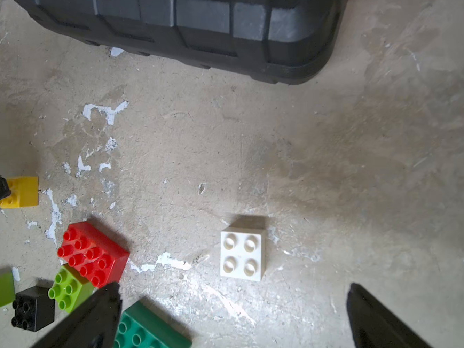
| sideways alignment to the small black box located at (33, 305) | 7.9in to the left |
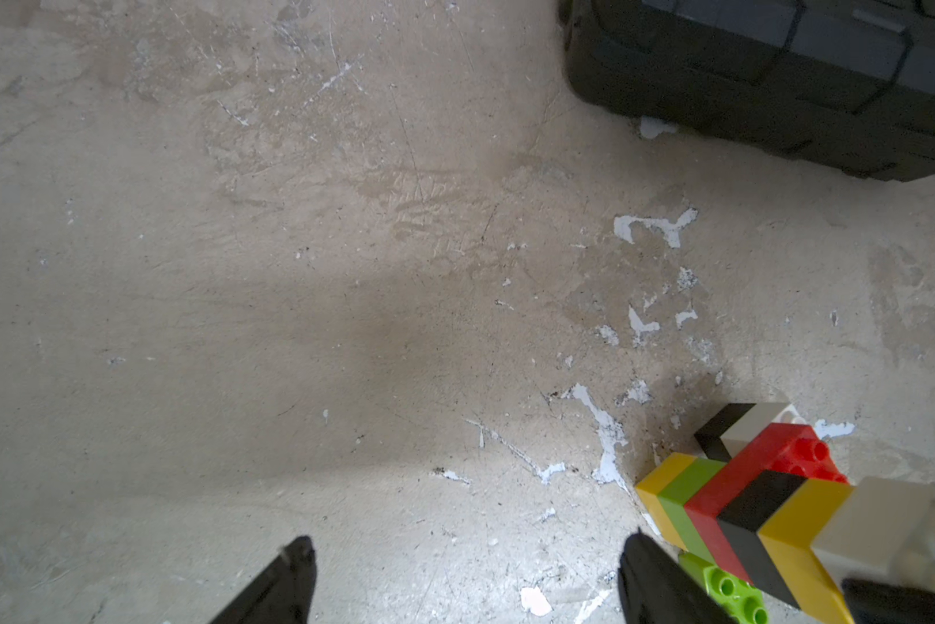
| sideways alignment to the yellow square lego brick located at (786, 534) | 4.1in to the right |
